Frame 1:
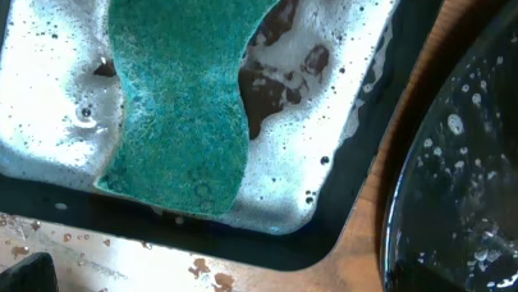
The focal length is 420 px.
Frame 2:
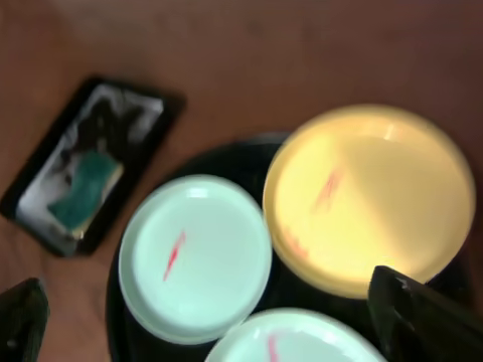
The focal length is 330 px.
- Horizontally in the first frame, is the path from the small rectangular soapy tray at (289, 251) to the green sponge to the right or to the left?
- Left.
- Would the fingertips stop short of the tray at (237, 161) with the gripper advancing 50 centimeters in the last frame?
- No.
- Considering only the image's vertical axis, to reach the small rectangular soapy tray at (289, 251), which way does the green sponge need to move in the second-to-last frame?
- Down.
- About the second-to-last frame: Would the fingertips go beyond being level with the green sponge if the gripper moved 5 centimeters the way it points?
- No.
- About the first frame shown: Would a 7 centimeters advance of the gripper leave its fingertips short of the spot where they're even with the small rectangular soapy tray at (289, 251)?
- Yes.
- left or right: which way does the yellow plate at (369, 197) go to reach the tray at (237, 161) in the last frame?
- Left.
